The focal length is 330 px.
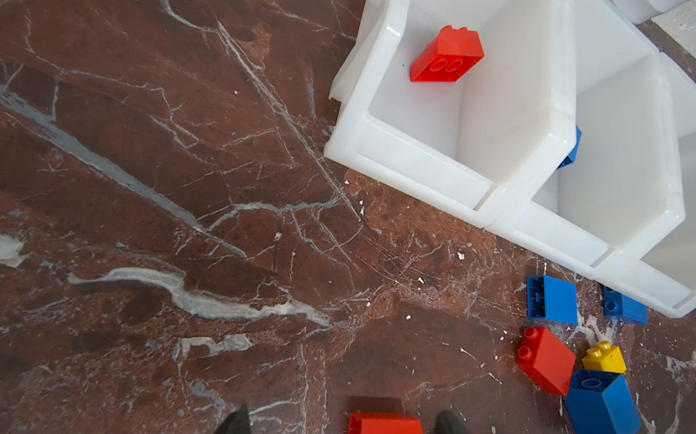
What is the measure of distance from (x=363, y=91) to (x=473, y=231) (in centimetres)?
14.5

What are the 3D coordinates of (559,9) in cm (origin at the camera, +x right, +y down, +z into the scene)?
(13.9, -12.8, 23.4)

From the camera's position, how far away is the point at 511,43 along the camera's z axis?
0.25m

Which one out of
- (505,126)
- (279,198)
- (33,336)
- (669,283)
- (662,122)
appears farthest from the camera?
(669,283)

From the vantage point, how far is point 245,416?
8.8cm

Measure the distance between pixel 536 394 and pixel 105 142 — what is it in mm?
322

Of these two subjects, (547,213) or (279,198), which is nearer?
(279,198)

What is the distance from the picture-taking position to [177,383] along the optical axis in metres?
0.15

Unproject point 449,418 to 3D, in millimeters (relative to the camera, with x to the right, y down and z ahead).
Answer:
(27, 50, 86)

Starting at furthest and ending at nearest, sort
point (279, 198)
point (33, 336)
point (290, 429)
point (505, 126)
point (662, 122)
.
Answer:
1. point (662, 122)
2. point (505, 126)
3. point (279, 198)
4. point (290, 429)
5. point (33, 336)

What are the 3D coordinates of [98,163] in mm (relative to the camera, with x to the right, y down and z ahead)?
(-121, -24, 163)

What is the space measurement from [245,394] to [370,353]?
75 mm

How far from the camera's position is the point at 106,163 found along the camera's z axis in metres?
0.16

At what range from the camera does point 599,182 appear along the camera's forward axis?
0.29 metres

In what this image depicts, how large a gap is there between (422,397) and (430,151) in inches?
5.66

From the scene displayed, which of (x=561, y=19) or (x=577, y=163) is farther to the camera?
(x=577, y=163)

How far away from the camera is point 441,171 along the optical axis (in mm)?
204

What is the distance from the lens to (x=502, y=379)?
241 mm

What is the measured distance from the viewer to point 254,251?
185 mm

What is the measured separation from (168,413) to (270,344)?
54 mm

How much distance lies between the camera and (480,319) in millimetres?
245

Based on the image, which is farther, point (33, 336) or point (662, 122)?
point (662, 122)

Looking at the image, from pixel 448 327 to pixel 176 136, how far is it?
203 mm
